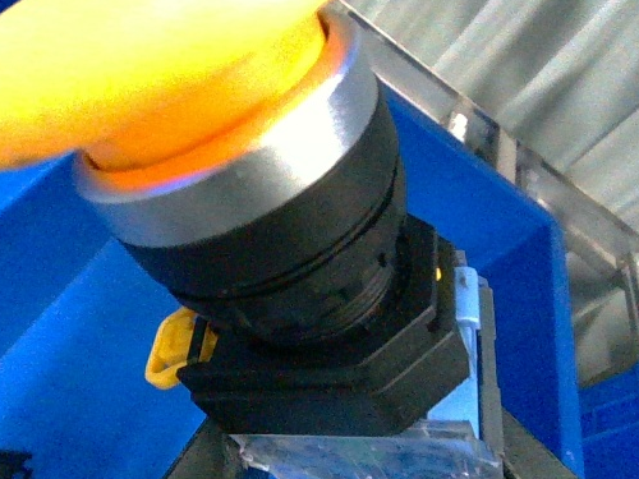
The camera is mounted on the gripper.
(1) Estimate depth: the blue crate @ x=67, y=374.
Solution: 13.5 inches, roughly.
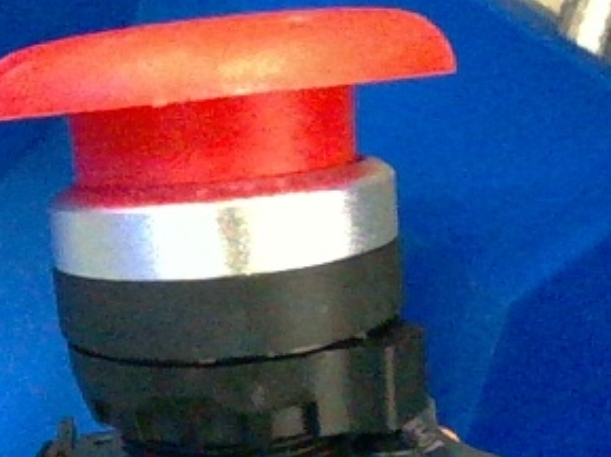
(2) Estimate depth: point x=242, y=297.
Solution: 2.6 inches, roughly.
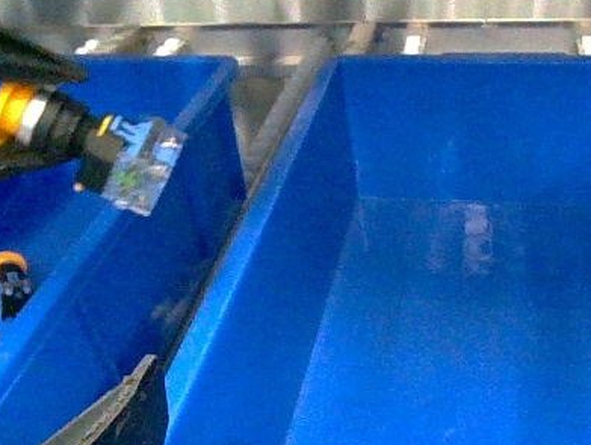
(3) Estimate depth: point x=334, y=108.
Solution: 24.8 inches, roughly.
